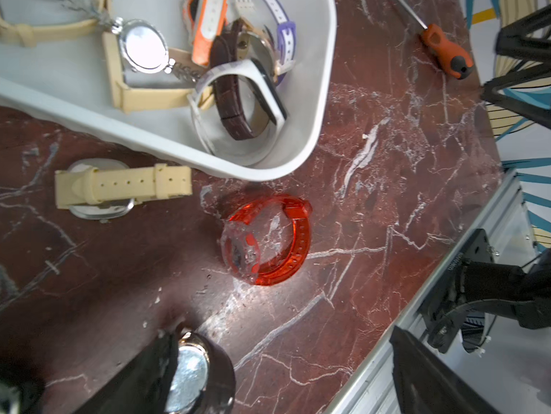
Q: the point at x=78, y=282 or the point at x=498, y=323 nearer to camera
A: The point at x=78, y=282
Q: distance from camera to the cream watch located at x=122, y=186? (Unit: centimetres)
A: 12.8 cm
Q: What's the distance between the point at x=218, y=302 and the cream watch located at x=122, y=186? (Unit: centimetres)
A: 10.3 cm
Q: checking depth order, the point at x=275, y=264 or the point at x=403, y=282 nearer the camera?
A: The point at x=275, y=264
Q: How far away does the point at x=294, y=61 sit from the point where this was shot? (Unit: centimetres)
A: 18.9 cm
Q: How far from the camera would you say the point at x=450, y=166 is? (Unit: centimetres)
A: 36.3 cm
Q: In three-dimensional space, how far apart are the point at x=275, y=264 and the point at x=450, y=166? (Unit: centimetres)
A: 32.8 cm
Q: how far between the point at x=78, y=282 and the point at x=498, y=323
(Unit: centimetres)
A: 57.2 cm
